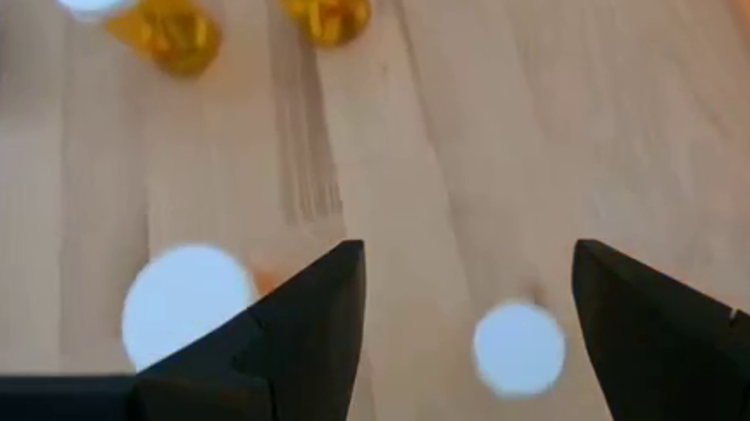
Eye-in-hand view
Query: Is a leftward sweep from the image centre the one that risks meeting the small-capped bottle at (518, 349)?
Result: no
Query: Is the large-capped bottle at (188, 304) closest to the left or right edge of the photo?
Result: left
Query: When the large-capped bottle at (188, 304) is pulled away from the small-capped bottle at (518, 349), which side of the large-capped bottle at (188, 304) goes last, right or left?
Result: right
